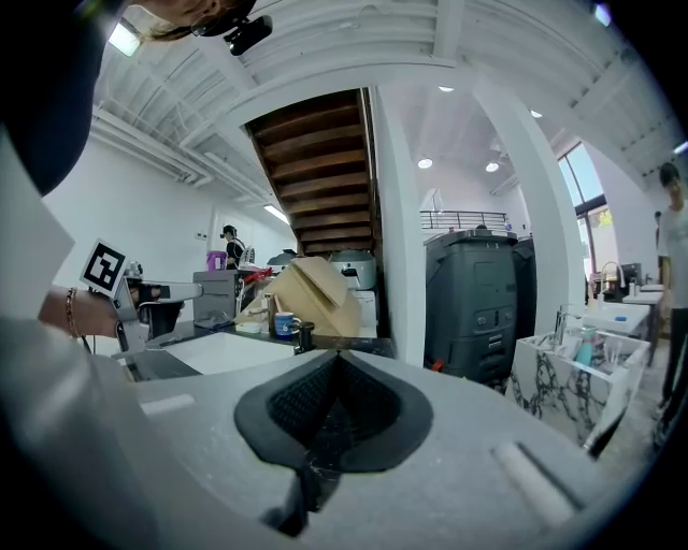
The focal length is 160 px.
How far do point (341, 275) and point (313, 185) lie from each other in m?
1.442

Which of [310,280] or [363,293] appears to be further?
[363,293]

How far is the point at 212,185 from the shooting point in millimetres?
2112

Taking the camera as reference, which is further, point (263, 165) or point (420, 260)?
point (263, 165)

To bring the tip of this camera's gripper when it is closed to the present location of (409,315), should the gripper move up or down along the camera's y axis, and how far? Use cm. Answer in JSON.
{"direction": "down", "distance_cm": 15.7}

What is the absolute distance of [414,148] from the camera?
4138mm

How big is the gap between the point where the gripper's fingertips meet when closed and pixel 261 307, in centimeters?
62.8

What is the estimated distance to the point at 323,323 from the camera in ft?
2.045

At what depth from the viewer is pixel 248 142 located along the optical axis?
4.580ft

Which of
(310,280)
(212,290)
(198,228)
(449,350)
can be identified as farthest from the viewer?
(198,228)

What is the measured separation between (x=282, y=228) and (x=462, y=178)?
653.8 cm

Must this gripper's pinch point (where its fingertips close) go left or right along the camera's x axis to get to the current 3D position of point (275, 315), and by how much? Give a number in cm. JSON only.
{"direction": "left", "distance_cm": 25.2}

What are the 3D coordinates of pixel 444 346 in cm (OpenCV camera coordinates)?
(57.1, 41.6, 78.0)

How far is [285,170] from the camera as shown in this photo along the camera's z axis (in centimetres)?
170.7

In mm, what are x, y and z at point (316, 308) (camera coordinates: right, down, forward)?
(-103, 142, 623)

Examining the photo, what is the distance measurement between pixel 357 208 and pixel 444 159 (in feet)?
16.505

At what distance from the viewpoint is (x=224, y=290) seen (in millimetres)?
894

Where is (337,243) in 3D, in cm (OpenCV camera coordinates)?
(-9.6, -48.3, 263.5)

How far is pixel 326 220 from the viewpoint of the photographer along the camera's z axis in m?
2.251

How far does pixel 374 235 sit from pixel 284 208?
1.348 meters

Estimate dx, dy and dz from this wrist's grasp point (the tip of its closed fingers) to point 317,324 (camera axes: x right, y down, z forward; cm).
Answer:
(-9.4, 15.6, 52.0)

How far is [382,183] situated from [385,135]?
2.209ft

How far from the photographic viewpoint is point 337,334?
2.026 feet

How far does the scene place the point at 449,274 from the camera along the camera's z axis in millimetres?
805

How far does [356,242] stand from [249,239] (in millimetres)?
2234

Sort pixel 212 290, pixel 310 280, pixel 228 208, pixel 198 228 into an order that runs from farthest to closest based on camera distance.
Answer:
pixel 228 208 → pixel 198 228 → pixel 212 290 → pixel 310 280

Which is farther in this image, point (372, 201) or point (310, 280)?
point (372, 201)
